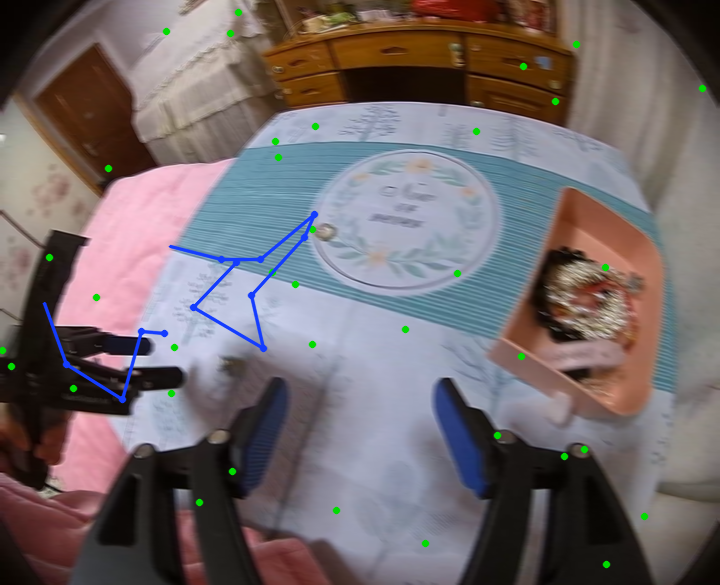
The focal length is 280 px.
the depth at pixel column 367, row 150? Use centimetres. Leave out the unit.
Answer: 32.3
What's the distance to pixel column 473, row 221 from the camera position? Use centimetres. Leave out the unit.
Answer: 24.4
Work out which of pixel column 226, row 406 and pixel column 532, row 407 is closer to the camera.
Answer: pixel column 532, row 407
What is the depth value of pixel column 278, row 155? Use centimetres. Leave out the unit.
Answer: 37.3
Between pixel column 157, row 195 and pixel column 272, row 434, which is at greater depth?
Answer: pixel column 157, row 195
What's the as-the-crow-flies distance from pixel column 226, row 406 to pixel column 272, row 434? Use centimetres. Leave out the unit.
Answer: 17.0
